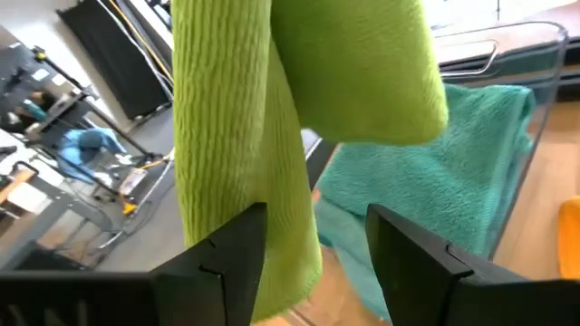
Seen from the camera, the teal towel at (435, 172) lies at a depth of 0.23 metres.
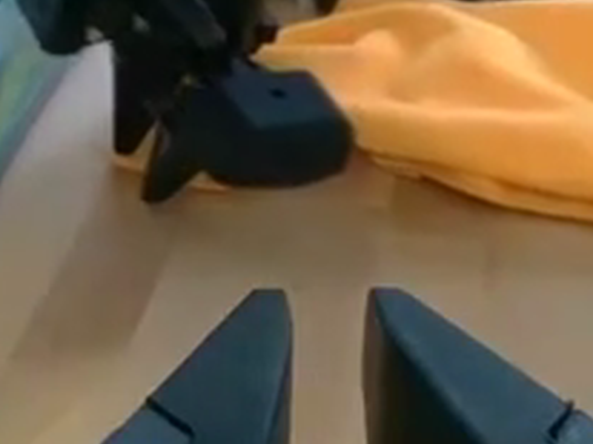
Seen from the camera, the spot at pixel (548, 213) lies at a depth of 0.42 metres.
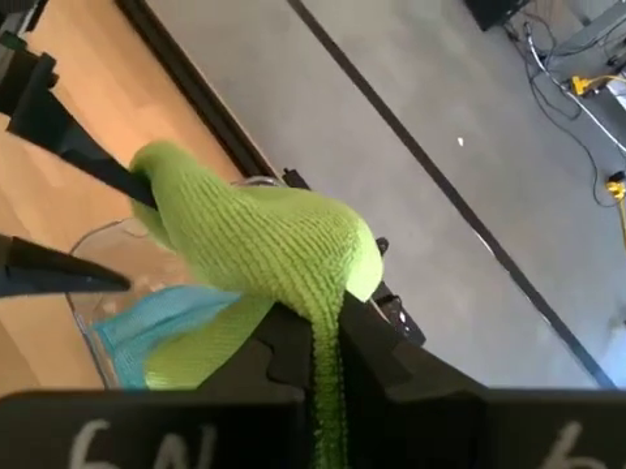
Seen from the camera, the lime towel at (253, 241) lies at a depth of 0.10 metres.
